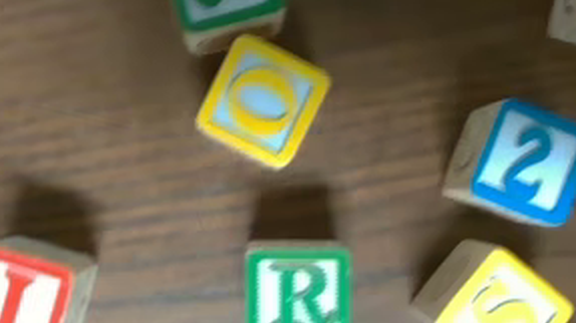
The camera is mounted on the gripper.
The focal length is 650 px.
Query: If the image were displayed upside down on a monitor, which of the green block at pixel x=298, y=277 or the yellow-faced cube at pixel x=263, y=103 would a viewer see further up the screen?
Result: The green block
Query: After rotating the image 180 degrees, would the yellow-faced cube at pixel x=263, y=103 be shown lower than the green block at pixel x=298, y=277?
Result: Yes
